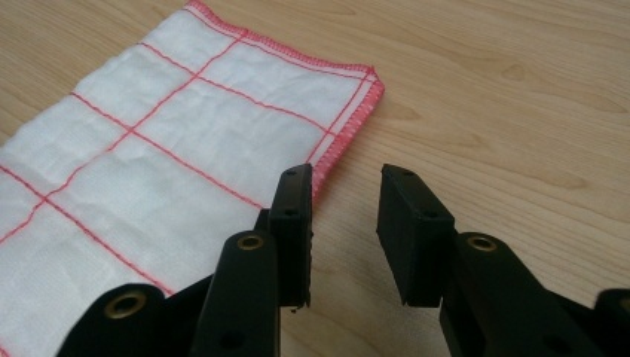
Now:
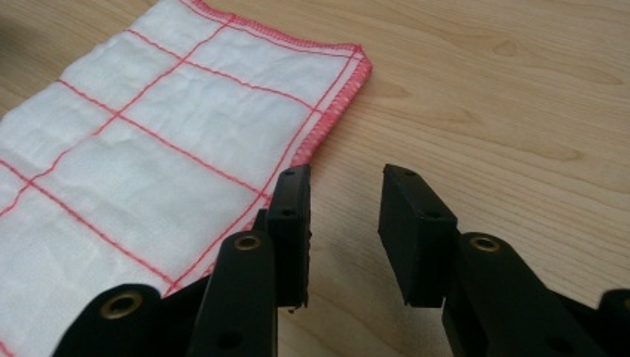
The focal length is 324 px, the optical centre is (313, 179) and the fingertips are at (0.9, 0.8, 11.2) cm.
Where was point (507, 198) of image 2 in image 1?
[514, 225]
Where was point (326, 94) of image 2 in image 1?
[339, 116]
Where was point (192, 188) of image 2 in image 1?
[207, 208]
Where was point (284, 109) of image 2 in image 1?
[298, 131]
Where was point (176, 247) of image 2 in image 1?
[191, 269]
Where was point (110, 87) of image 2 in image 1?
[124, 101]
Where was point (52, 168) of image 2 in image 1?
[67, 185]
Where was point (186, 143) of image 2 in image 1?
[200, 162]
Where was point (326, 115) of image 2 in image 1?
[339, 137]
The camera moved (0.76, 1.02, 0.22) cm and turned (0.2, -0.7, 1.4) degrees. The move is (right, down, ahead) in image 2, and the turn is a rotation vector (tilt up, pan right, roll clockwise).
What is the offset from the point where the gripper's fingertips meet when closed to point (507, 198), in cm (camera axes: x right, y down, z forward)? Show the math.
In image 1: (514, 225)
Lens distortion: small
Without the rotation = (514, 225) rotated by (-0.2, 0.7, -1.4) degrees = (521, 221)
Parallax in y = 221 - 198 = 23 px
Pixels from centre = 221 - 179 = 42 px
Depth = (focal length * move down - pixels from centre * move ahead) / parallax = (324 * 1.02 - 42 * 0.22) / 23 = (330.48 - 9.24) / 23 = 321.24 / 23 = 14.0 cm
Right of the camera = (x - centre x) * depth / focal length = (507 - 313) * 14.0 / 324 = 8.4 cm
Down from the camera = (y - centre y) * depth / focal length = (198 - 179) * 14.0 / 324 = 0.8 cm
Offset = (right, down, depth) - fingertips = (8.4, 0.8, 14.0) - (0.9, 0.8, 11.2) = (7.5, 0.0, 2.8) cm
Would closing now pinch that exact spot? no
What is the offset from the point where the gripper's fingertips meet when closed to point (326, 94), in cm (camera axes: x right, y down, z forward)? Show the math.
In image 1: (339, 116)
Lens distortion: small
Without the rotation = (339, 116) rotated by (-0.2, 0.7, -1.4) degrees = (341, 116)
Parallax in y = 116 - 94 = 22 px
Pixels from centre = 116 - 179 = -63 px
Depth = (focal length * move down - pixels from centre * move ahead) / parallax = (324 * 1.02 - (-63) * 0.22) / 22 = (330.48 - (-13.86)) / 22 = 344.34 / 22 = 15.7 cm
Right of the camera = (x - centre x) * depth / focal length = (326 - 313) * 15.7 / 324 = 0.6 cm
Down from the camera = (y - centre y) * depth / focal length = (94 - 179) * 15.7 / 324 = -4.1 cm
Offset = (right, down, depth) - fingertips = (0.6, -4.1, 15.7) - (0.9, 0.8, 11.2) = (-0.3, -4.9, 4.5) cm
Would closing now pinch that exact spot? no
